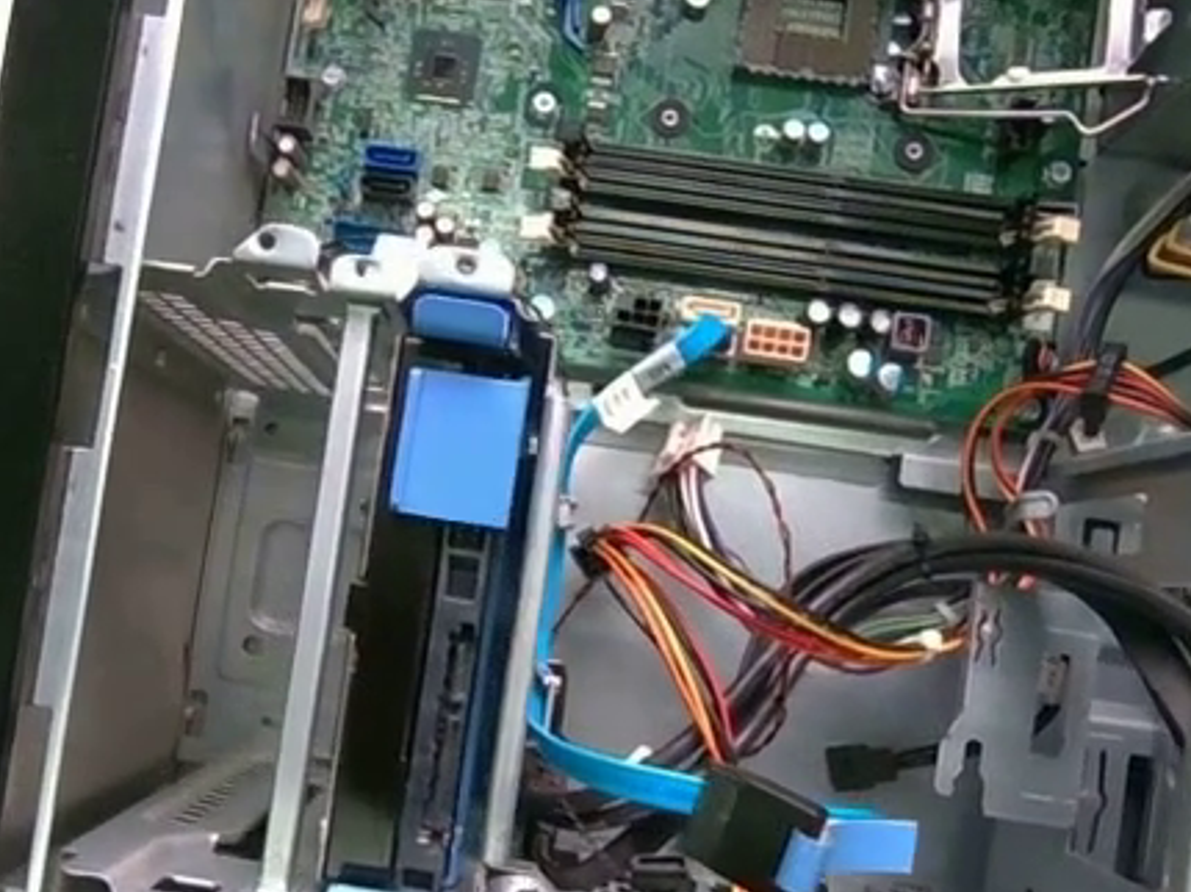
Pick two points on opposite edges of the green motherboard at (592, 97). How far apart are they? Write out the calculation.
True span ≈ 24.3 cm
Opposite edges: (293, 64), (1078, 151)
Span in pixels = √((1078 - 293)² + (151 - 64)²) = 790 px
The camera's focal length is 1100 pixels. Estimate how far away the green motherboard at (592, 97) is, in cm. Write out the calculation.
Distance = focal length · true span / span in pixels = 1100 · 24.3 / 790 = 33.8 cm
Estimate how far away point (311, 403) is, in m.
0.343
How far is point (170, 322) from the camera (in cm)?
25.3
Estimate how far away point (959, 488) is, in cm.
33.0
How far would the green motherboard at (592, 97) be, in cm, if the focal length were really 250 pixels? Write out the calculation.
Distance = focal length · true span / span in pixels = 250 · 24.3 / 790 = 7.7 cm
